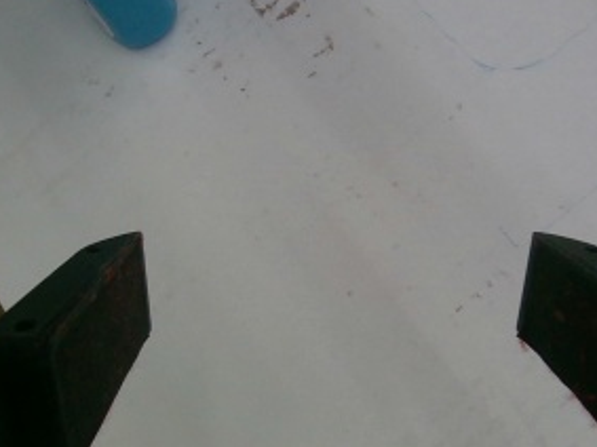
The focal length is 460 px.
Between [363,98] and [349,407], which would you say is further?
[363,98]

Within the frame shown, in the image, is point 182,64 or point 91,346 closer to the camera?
point 91,346

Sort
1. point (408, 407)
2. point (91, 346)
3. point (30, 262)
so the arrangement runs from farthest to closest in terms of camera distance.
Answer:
1. point (30, 262)
2. point (408, 407)
3. point (91, 346)

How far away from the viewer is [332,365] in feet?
0.854

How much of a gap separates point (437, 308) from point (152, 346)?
0.168m

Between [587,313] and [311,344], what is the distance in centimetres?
19.8

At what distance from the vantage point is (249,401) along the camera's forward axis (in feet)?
0.854

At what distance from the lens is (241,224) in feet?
0.912

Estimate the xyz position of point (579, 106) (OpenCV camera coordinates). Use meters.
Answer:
(0.168, -0.070, 0.278)

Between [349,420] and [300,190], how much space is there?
0.135m

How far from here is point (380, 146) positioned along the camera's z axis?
0.280 meters

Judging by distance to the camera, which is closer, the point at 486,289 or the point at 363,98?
the point at 486,289

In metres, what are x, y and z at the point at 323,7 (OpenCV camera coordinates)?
(0.016, -0.140, 0.299)

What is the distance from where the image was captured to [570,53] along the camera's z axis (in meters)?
0.284

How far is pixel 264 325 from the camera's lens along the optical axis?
0.267m

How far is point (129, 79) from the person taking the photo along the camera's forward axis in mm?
300

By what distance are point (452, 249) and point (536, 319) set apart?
18.2cm

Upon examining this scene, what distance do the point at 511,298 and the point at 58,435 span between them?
0.820 feet

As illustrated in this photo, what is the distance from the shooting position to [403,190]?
27.5cm

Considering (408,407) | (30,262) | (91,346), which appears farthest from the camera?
(30,262)

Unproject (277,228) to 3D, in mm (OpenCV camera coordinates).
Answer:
(-13, 3, 276)

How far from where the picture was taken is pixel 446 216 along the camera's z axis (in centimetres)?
27.1

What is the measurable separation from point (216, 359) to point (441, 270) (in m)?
0.141
